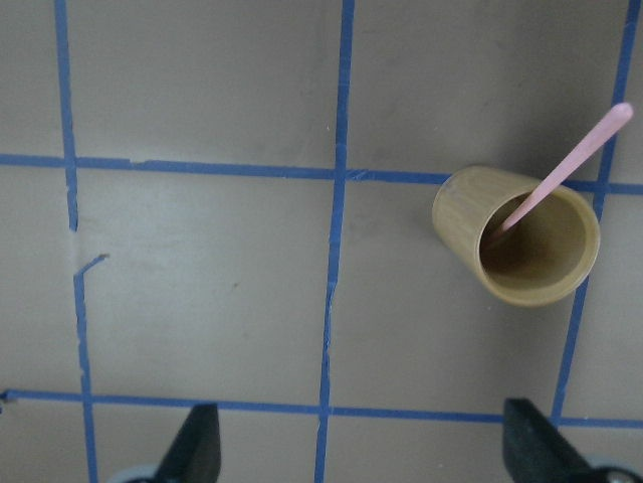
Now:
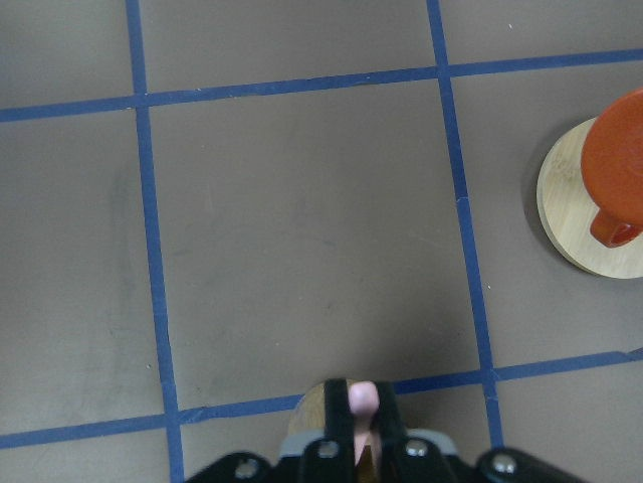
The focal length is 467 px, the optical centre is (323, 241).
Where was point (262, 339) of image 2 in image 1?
[424, 122]
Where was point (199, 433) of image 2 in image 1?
[360, 189]
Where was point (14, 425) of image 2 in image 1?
[216, 157]
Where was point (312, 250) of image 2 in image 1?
[485, 49]
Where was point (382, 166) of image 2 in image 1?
out of view
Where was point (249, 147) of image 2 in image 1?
out of view
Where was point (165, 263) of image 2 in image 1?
[354, 39]
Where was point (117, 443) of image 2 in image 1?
[295, 185]
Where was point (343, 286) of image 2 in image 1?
[503, 87]
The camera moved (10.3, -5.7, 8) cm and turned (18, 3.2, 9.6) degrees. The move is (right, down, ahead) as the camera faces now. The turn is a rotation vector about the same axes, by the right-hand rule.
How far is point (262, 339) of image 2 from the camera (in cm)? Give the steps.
Same point in image 1: (424, 122)
Lens distortion: small
With the camera's turn undone = (424, 122) rotated by (-18, -3.2, -9.6) degrees = (386, 259)
Disparity in x = 386 - 262 = 124 px
Pixels from centre = 386 - 323 = 63 px
Depth = (focal length * move right - pixels from centre * move ahead) / disparity = (467 * 10.3 - 63 * 8) / 124 = (4810.1 - 504) / 124 = 4306.1 / 124 = 34.7 cm
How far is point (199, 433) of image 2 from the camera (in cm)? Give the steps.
Same point in image 1: (360, 189)
Lens distortion: small
With the camera's turn undone = (360, 189) rotated by (-18, -3.2, -9.6) degrees = (337, 333)
Disparity in x = 337 - 199 = 138 px
Pixels from centre = 337 - 323 = 14 px
Depth = (focal length * move right - pixels from centre * move ahead) / disparity = (467 * 10.3 - 14 * 8) / 138 = (4810.1 - 112) / 138 = 4698.1 / 138 = 34.0 cm
